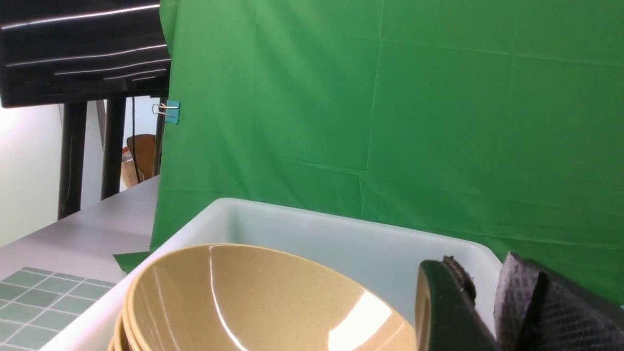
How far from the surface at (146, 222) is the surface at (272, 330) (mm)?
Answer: ~624 mm
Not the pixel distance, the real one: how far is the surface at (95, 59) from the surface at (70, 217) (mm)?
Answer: ~319 mm
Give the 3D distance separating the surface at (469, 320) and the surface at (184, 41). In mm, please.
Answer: ~657 mm
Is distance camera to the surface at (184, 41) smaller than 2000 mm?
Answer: yes
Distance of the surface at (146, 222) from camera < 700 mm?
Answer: no
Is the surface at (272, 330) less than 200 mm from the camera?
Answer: no
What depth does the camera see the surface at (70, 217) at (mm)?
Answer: ~895 mm
